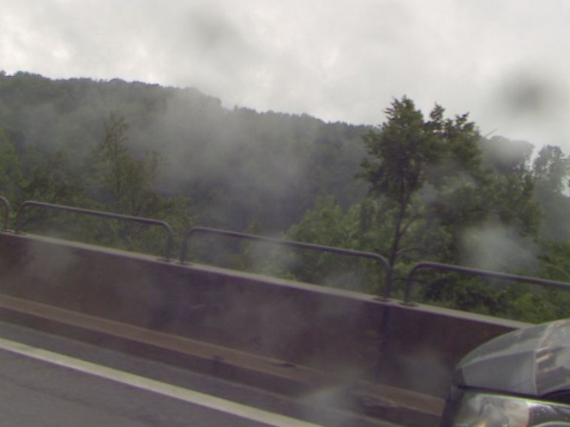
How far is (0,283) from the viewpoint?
9.89 meters

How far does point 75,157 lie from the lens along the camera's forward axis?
18.7 m

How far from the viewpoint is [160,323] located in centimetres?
877

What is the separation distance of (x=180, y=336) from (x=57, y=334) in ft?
4.11

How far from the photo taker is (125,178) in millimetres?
23736

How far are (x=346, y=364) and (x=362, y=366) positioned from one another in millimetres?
194

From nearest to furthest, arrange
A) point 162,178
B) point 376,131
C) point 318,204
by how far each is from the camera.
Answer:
1. point 376,131
2. point 318,204
3. point 162,178

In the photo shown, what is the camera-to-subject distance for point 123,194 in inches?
939

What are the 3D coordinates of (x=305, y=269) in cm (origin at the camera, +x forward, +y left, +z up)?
(1905, -43, -120)

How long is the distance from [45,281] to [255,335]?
9.30ft

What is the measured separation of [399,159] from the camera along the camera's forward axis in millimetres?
15191

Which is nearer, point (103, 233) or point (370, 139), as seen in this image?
point (370, 139)

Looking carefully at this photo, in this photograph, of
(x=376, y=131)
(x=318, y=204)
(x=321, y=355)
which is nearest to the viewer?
(x=321, y=355)

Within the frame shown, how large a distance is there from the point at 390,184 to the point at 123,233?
994 cm

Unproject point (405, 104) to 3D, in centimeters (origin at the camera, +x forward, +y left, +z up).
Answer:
(1521, -213, 186)

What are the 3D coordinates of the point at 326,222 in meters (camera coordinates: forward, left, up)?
(19.58, -0.93, -0.21)

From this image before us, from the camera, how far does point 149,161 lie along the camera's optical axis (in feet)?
73.0

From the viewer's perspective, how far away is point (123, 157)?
22742 mm

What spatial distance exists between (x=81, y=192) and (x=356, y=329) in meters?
13.6

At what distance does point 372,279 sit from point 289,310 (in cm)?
1384

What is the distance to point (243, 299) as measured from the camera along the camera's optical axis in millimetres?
8313

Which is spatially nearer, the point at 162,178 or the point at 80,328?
the point at 80,328

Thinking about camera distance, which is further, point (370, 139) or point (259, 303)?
point (370, 139)
